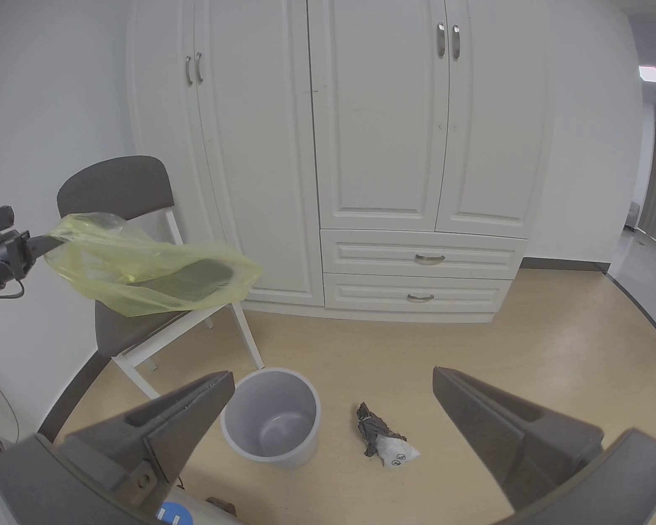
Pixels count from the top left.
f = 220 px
point (316, 374) range from camera	74.2cm
point (331, 300) z-depth	91.7cm
viewer distance to point (313, 324)	96.3cm
viewer distance to point (164, 189)	62.1cm
depth reading for point (319, 220)	74.1cm
